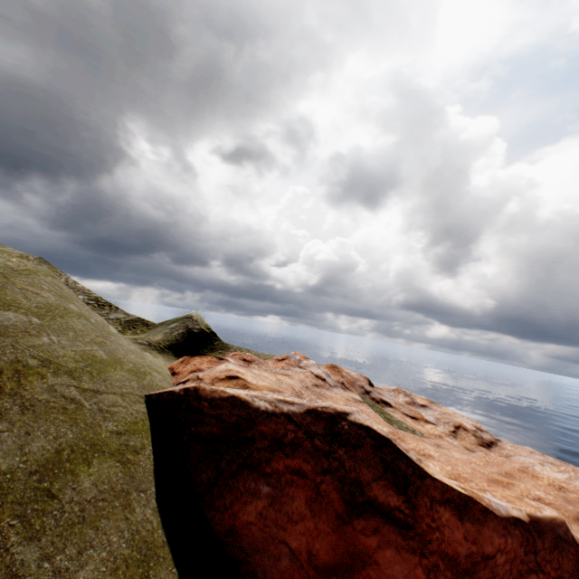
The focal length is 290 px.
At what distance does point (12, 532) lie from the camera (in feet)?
23.6

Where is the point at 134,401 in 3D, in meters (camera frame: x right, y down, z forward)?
(-6.86, 4.94, 12.80)

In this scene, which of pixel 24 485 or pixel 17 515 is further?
pixel 24 485

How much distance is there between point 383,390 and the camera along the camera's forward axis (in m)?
33.5

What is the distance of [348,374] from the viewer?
31.0m

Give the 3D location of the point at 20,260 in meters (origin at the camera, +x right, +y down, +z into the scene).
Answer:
(-39.02, -4.26, 41.97)

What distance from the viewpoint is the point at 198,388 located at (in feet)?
44.2

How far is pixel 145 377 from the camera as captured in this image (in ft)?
48.2

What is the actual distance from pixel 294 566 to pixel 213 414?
20.4 feet

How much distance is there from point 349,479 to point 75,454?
1025 cm

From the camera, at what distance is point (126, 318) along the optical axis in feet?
125

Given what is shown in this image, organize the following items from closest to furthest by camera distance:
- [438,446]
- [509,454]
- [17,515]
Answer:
[17,515] < [438,446] < [509,454]

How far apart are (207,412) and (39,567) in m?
6.36

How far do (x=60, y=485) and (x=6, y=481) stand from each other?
127cm

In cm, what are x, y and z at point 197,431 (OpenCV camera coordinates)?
(-406, 630, 1280)

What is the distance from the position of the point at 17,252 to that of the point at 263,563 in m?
56.4

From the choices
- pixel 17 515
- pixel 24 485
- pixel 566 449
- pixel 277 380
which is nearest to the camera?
pixel 17 515

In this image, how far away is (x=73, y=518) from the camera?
8.21m

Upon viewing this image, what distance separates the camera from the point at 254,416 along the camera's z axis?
13.0 metres

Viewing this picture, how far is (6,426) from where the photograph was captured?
28.5ft

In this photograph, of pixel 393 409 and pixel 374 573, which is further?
pixel 393 409

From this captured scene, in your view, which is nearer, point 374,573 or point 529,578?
point 374,573

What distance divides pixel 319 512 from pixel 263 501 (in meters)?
2.23
